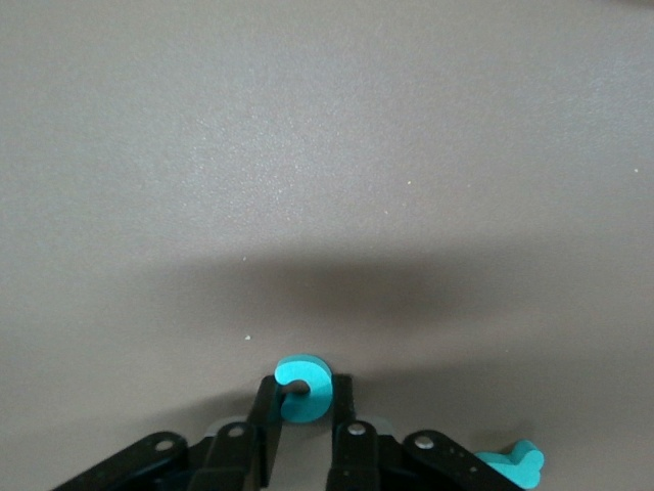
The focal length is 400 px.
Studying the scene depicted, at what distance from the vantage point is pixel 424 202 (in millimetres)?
153

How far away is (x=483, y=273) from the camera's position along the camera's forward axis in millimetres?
156

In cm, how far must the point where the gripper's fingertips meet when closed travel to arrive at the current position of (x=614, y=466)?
13.2

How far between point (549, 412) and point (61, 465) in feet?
0.648

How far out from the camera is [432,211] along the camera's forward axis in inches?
6.02

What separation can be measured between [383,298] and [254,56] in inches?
4.07

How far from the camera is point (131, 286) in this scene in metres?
0.151

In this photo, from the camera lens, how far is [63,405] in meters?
0.154

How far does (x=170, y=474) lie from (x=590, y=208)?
6.76 inches

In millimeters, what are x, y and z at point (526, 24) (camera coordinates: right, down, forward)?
(74, -85, 148)

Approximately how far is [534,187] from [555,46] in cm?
5.4

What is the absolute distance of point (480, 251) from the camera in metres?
0.155

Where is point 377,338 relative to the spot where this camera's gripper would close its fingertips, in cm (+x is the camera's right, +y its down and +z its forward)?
(2.9, -2.8, -0.8)

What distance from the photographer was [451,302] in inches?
6.15

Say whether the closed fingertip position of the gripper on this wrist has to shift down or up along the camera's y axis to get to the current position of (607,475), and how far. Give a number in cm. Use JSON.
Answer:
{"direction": "down", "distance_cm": 3.2}

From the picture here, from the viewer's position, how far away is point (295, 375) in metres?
0.150

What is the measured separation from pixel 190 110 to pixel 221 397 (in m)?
0.111

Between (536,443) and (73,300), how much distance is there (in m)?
0.195

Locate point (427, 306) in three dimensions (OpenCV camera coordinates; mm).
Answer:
(38, 22, 156)

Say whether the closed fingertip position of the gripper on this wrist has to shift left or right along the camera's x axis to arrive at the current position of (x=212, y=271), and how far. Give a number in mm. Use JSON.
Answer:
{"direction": "left", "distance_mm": 35}

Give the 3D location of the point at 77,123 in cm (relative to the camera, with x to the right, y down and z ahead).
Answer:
(-9.4, -4.7, 14.6)

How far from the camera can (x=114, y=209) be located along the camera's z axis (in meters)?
0.149
